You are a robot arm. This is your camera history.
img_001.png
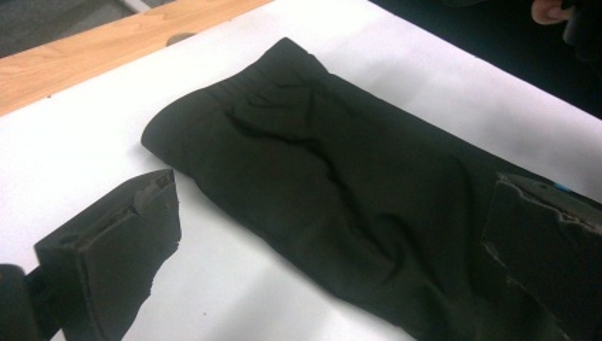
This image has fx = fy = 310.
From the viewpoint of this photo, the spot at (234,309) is 176 mm away.
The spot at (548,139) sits 322 mm from the camera.
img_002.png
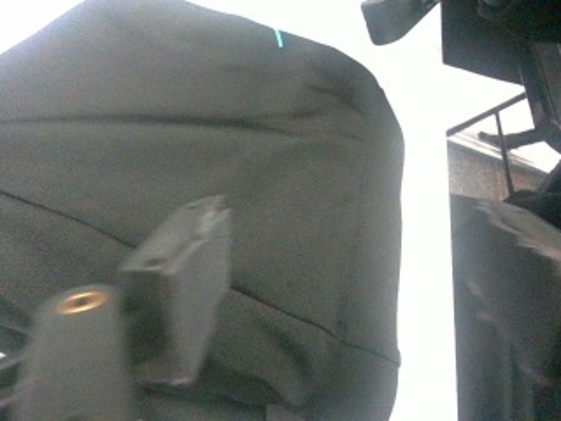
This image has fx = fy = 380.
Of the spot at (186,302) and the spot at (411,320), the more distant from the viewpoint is the spot at (411,320).
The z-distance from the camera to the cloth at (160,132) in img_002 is 174 mm.
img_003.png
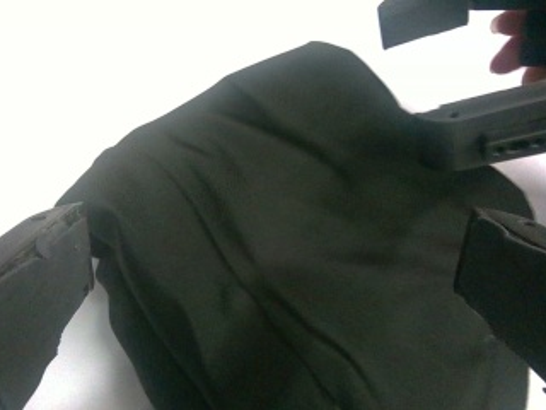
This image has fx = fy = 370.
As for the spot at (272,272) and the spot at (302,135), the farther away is the spot at (302,135).
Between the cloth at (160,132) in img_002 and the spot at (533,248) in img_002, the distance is 152 mm.
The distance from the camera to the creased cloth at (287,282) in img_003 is 154 mm.
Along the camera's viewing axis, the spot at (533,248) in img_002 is 69 mm out.
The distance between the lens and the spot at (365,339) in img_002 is 148 mm.
